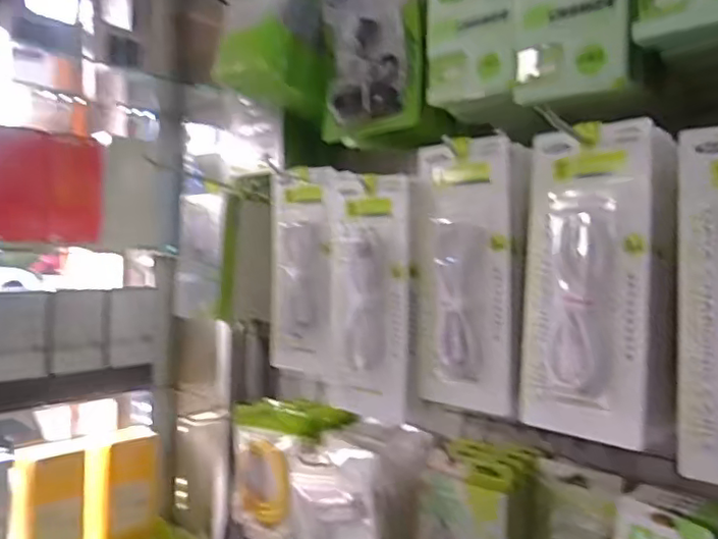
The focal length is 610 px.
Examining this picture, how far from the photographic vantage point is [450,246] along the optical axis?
1.577 feet

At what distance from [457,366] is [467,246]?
0.307ft

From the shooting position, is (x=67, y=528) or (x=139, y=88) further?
(x=139, y=88)

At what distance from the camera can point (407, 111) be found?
0.61m

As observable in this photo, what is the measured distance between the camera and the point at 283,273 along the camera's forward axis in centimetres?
62.7

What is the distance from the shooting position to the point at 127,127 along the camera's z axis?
1.14 meters

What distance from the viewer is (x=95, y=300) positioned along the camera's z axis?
3.113ft

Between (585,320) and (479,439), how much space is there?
33.8 cm

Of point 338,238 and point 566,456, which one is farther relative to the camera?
point 566,456

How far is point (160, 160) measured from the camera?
3.516ft

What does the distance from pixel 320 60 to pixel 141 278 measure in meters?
0.58

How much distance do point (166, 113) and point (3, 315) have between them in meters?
0.45

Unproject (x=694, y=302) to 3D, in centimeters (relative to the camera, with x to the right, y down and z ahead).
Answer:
(19.9, 1.9, 38.6)

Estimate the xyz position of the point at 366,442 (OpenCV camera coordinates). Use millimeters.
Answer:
(6, 202, 722)

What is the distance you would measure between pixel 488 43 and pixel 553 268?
209 millimetres

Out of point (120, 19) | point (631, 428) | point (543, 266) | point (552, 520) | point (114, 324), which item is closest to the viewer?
point (631, 428)

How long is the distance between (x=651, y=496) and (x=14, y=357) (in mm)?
827

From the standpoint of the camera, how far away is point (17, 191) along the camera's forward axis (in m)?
0.85

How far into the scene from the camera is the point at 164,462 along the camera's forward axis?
3.519 ft

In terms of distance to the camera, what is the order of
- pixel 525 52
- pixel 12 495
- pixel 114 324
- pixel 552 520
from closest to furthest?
pixel 525 52, pixel 552 520, pixel 12 495, pixel 114 324

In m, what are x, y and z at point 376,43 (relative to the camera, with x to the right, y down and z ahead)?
(0.017, -0.233, 0.621)

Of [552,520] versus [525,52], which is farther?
[552,520]

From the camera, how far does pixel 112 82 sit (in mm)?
1117
